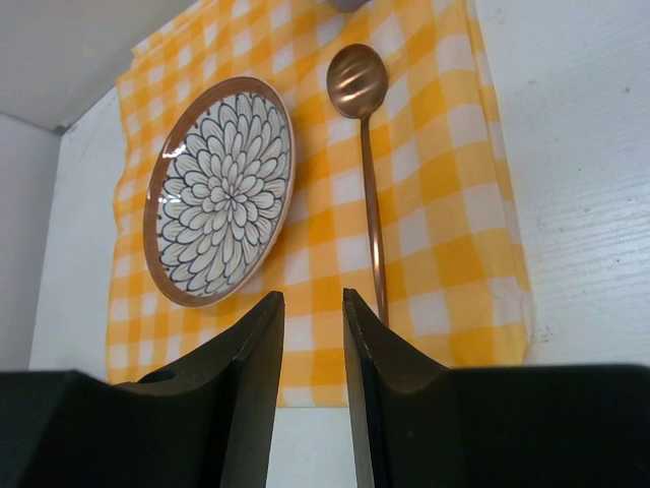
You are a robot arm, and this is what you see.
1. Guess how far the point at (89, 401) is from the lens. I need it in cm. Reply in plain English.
Depth: 3.5 cm.
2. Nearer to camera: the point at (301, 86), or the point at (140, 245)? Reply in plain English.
The point at (301, 86) is in front.
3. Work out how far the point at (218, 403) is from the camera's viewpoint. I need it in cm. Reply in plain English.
Roughly 6.2 cm from the viewpoint.
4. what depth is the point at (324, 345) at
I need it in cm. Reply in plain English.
Estimated at 27.8 cm.
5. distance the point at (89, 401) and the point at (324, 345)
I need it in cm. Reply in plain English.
It comes to 25.0 cm.
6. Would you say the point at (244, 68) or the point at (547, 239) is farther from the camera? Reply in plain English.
The point at (244, 68) lies farther out.
